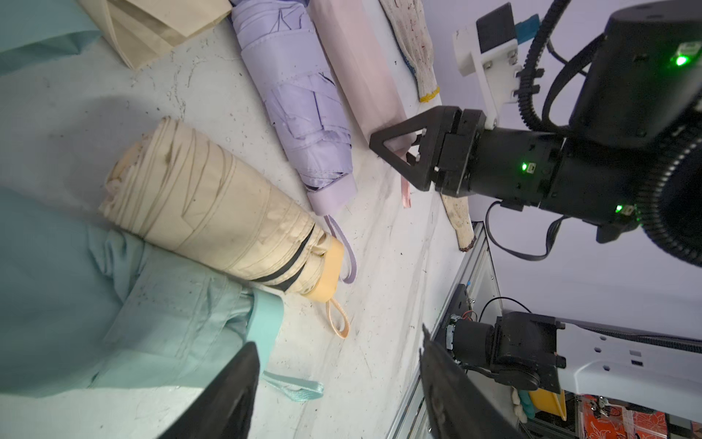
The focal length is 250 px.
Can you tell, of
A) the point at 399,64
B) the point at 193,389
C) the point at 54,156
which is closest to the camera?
the point at 54,156

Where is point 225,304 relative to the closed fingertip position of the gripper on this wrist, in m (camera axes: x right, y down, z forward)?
(-0.067, -0.005, 0.041)

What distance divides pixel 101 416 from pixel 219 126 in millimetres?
168

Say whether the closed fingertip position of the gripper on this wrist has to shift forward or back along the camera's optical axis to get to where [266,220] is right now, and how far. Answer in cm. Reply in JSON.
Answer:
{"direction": "forward", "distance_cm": 5.4}

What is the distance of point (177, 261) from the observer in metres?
0.127

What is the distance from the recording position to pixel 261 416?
18.3cm

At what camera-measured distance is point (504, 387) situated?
0.646 metres

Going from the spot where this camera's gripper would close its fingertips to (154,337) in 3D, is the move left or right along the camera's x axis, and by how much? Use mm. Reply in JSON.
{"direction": "left", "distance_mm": 83}

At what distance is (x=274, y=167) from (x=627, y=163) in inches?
10.03

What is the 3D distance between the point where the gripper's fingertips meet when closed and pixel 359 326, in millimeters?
184

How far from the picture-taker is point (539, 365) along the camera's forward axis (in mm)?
314

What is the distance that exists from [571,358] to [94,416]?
44.7 centimetres

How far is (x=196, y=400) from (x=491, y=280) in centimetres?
71.6

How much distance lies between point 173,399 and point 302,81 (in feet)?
0.704

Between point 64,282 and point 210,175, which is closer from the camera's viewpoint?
point 64,282

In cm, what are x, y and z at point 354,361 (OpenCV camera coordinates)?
(0.9, 14.1, 25.7)

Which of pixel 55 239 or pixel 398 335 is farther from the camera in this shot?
pixel 398 335

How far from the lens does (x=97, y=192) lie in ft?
0.424

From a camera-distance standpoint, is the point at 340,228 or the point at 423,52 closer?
the point at 340,228

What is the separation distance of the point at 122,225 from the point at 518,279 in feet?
2.579

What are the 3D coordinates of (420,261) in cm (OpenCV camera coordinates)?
(11.5, 6.5, 37.9)

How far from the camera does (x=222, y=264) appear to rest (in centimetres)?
14.4

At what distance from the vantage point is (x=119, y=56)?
14.0 cm

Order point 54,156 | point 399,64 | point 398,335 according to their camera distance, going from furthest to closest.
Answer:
point 399,64 → point 398,335 → point 54,156

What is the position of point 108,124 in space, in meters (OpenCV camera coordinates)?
(-0.131, -0.047, 0.135)

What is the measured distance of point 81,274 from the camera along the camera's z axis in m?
0.095

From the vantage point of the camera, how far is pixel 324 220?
243mm
